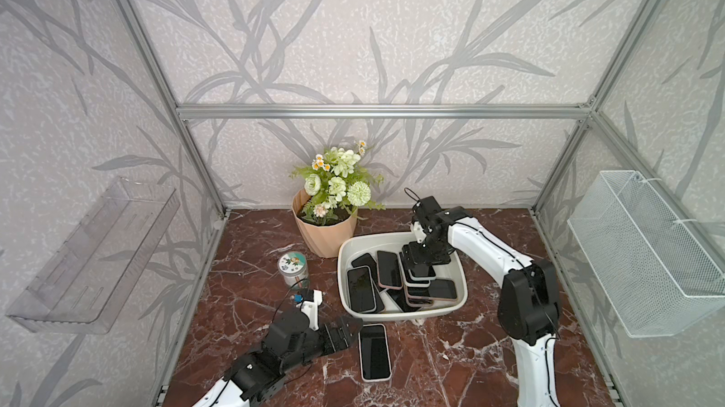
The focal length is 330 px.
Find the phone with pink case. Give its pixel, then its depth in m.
(379, 369), 0.840 m
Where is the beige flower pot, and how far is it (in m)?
(320, 241), 0.991 m
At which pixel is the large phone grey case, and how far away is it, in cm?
(361, 297), 97.4 cm
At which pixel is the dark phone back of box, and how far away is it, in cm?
(366, 259), 107.5 cm
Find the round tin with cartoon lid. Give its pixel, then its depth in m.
(293, 266), 0.965 m
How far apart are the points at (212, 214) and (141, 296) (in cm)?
44.1
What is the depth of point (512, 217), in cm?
120.3
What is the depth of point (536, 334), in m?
0.574
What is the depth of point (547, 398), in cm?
62.7
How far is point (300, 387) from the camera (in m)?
0.835
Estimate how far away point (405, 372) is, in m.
0.855
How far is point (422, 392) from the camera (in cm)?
82.6
